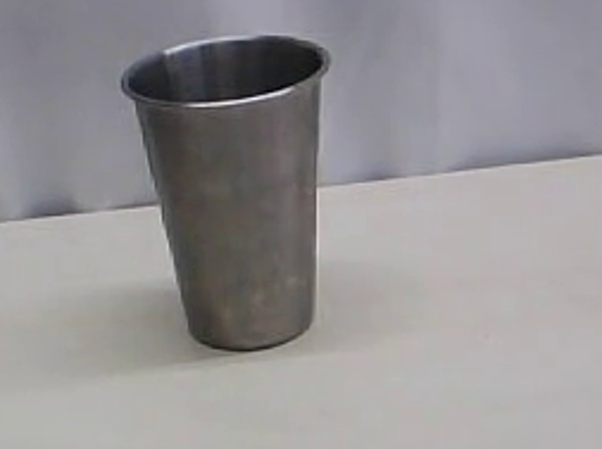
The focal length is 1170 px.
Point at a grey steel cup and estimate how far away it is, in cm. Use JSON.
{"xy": [227, 110], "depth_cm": 46.1}
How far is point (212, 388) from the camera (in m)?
0.513
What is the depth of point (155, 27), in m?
0.641
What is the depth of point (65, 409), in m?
0.512
